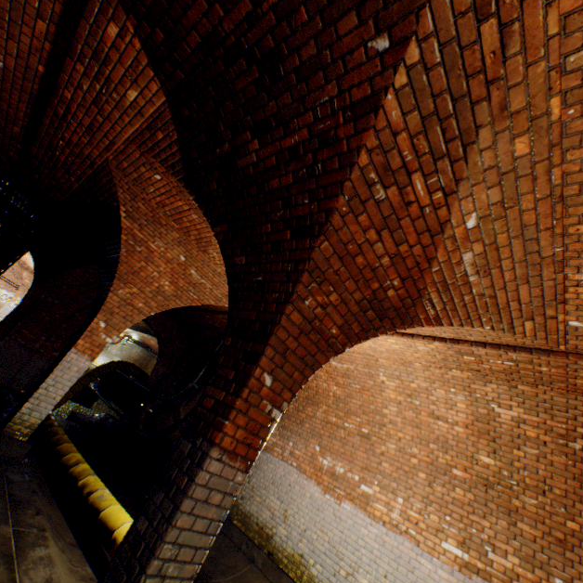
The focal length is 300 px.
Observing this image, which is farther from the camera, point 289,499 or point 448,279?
point 289,499

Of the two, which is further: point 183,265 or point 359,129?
point 183,265

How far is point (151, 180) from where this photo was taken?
14.4 ft

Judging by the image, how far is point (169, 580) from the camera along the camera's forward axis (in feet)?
6.66

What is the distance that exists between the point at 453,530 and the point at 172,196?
23.0ft

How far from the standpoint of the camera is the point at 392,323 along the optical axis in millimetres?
3119

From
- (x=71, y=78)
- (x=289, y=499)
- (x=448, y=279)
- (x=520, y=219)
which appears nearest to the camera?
(x=520, y=219)

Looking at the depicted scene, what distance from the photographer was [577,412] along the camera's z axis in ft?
13.2

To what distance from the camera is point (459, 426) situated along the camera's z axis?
5218 millimetres

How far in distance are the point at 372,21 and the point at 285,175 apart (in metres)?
1.13

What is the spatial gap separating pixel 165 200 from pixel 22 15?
2.28 metres

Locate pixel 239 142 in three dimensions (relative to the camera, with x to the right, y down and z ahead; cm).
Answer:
(-48, -139, 277)

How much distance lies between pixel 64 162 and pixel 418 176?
563 centimetres

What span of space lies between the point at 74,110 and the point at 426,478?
7.88 metres

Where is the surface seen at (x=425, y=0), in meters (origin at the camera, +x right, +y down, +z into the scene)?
(0.70, -1.51, 1.54)

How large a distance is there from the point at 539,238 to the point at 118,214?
5.97 meters

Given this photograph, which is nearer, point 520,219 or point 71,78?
point 520,219

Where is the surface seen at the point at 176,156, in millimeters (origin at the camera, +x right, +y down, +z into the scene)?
(-1348, -1586, 3471)

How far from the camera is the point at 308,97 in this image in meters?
2.16

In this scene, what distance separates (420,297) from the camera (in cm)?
298

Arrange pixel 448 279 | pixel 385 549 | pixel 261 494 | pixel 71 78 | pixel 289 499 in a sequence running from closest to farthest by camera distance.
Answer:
pixel 448 279
pixel 71 78
pixel 385 549
pixel 289 499
pixel 261 494

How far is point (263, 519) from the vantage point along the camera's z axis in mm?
6757

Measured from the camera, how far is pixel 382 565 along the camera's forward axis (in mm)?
5161
